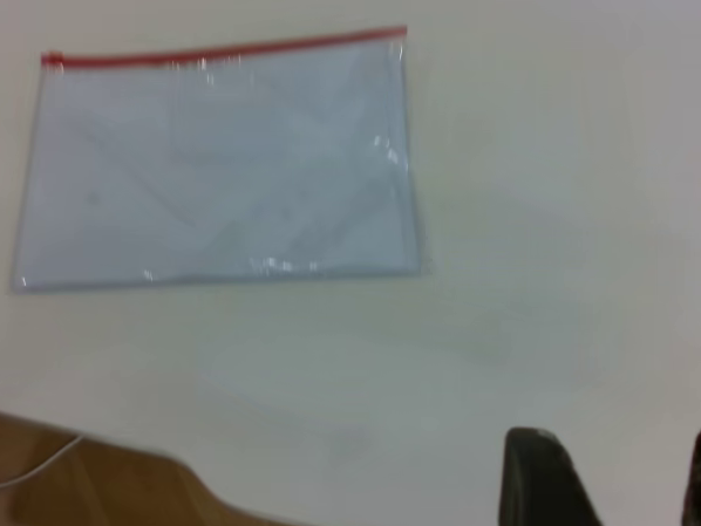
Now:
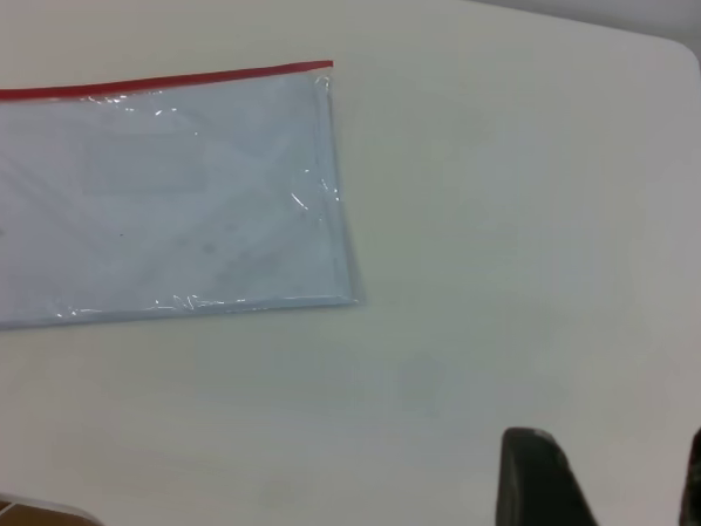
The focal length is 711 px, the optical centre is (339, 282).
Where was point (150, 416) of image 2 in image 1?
[231, 371]
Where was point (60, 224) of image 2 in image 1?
[149, 189]
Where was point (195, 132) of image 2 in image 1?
[272, 101]
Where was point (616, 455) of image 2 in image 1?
[668, 426]
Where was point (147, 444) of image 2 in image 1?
[228, 396]
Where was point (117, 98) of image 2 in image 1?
[201, 67]
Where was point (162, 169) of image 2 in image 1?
[242, 137]
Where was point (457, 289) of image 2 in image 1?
[521, 261]
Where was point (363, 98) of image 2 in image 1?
[437, 66]
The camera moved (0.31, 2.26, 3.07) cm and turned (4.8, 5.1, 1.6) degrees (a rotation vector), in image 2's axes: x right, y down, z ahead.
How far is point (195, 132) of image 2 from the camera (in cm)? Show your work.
Match in image 1: (272, 101)
Lens distortion: small
Corrected for the turn = (272, 101) rotated by (-4.8, -5.1, -1.6) degrees = (205, 164)
Disparity in y = 164 − 132 = 32 px
Pixels from centre = 164 − 282 = -118 px
Depth = (focal length × move down − pixels from centre × move ahead) ÷ disparity = (711 × 2.26 − (-118) × 3.07) ÷ 32 = (1606.86 − (-362.26)) ÷ 32 = 1969.12 ÷ 32 = 61.5 cm
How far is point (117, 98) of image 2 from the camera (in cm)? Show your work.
Match in image 1: (201, 67)
Lens distortion: small
Corrected for the turn = (201, 67) rotated by (-4.8, -5.1, -1.6) degrees = (133, 131)
Disparity in y = 131 − 98 = 33 px
Pixels from centre = 131 − 282 = -151 px
Depth = (focal length × move down − pixels from centre × move ahead) ÷ disparity = (711 × 2.26 − (-151) × 3.07) ÷ 33 = (1606.86 − (-463.57)) ÷ 33 = 2070.43 ÷ 33 = 62.7 cm
